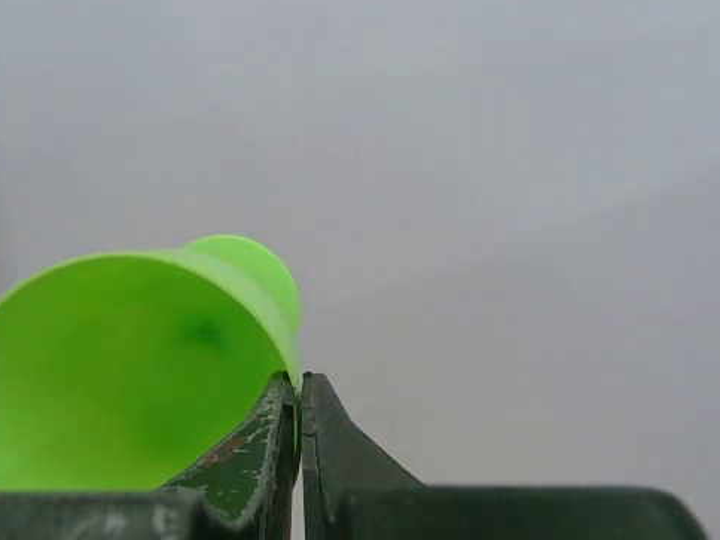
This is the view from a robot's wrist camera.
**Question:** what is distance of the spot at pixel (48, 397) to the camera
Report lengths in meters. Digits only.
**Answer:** 0.153

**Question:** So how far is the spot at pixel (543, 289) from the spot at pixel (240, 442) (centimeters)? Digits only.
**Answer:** 48.8

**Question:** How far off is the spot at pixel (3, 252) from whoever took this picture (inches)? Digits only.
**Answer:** 25.1

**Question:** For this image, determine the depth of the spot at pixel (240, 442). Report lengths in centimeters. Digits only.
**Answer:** 9.6

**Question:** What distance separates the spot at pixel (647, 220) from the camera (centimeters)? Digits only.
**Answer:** 52.4

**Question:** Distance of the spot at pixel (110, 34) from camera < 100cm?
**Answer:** yes

